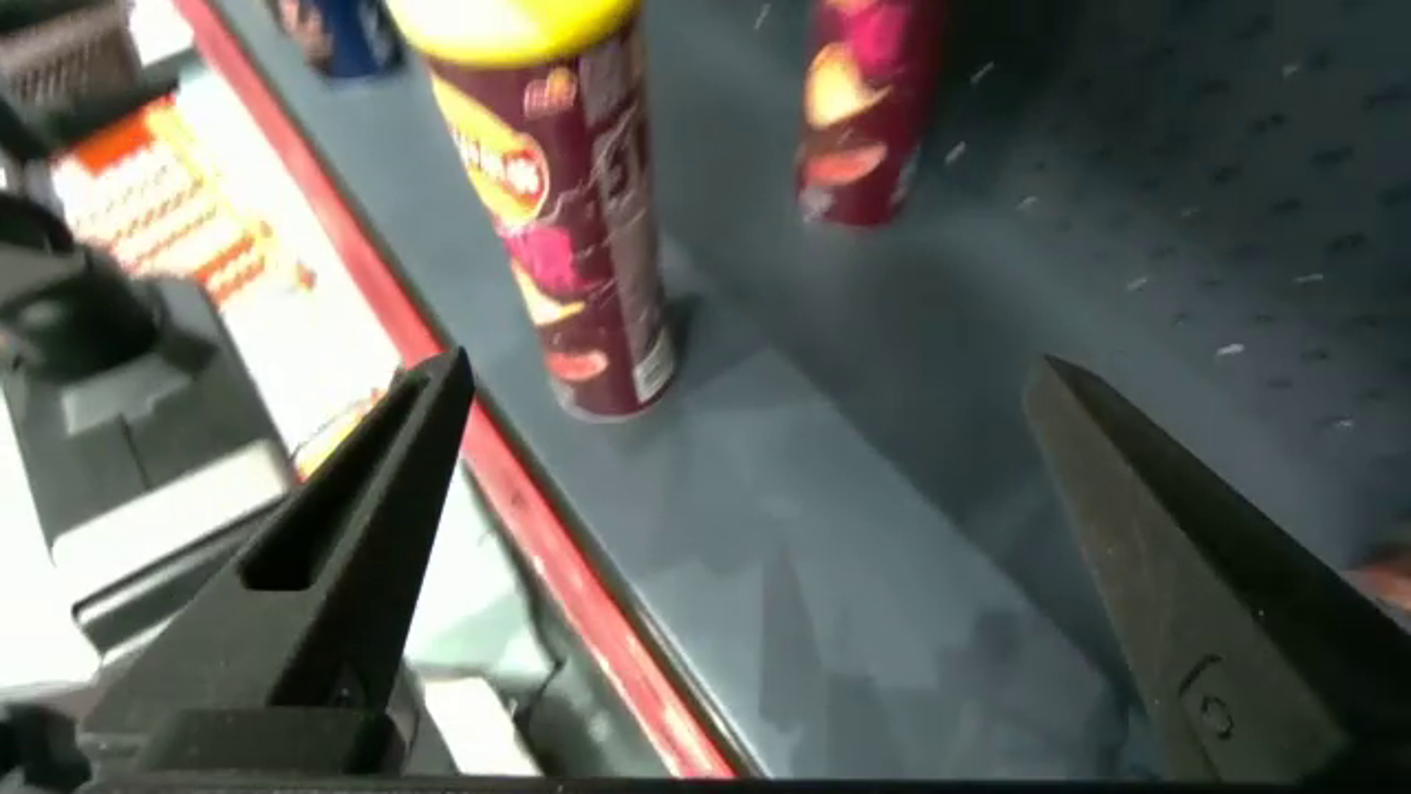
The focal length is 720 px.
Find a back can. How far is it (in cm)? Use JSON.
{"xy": [869, 100], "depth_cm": 35.3}
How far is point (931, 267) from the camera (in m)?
0.41
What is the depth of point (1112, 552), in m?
0.10
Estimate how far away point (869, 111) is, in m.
0.36
